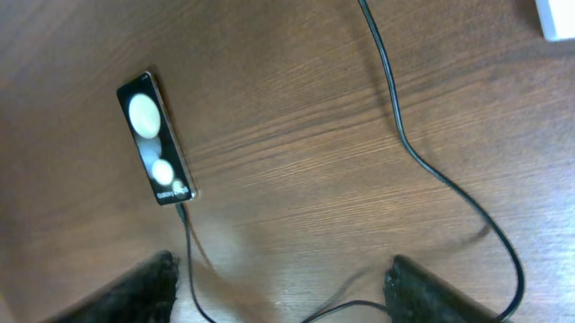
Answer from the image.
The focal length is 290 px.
Depth estimate for pixel (540, 164), please. No need to be exact. 212 mm
Less than 400 mm between the lens and pixel (249, 14)? yes
Can you see whether pixel (570, 136) or pixel (252, 35) is farther from the camera? pixel (252, 35)
Which is farther away in this picture, pixel (425, 29) or pixel (87, 55)? pixel (87, 55)
